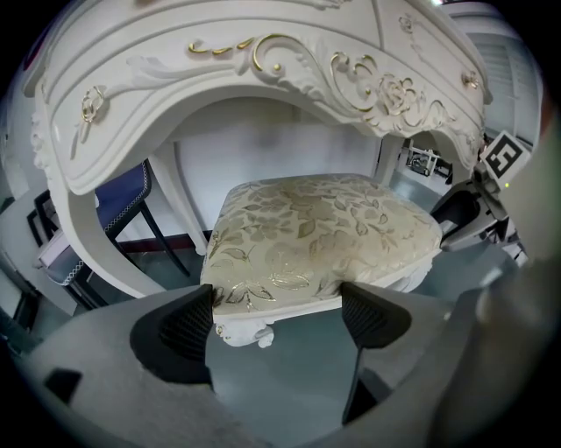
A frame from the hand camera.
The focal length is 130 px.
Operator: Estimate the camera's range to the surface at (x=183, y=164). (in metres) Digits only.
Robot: 0.431
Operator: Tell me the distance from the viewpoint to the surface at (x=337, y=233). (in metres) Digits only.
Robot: 0.118
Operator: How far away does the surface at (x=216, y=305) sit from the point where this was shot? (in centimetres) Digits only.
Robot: 9.0
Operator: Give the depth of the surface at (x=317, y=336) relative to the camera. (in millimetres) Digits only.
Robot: 402
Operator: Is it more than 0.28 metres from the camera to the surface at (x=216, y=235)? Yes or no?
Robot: no
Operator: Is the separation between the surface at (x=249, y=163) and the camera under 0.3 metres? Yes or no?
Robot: no
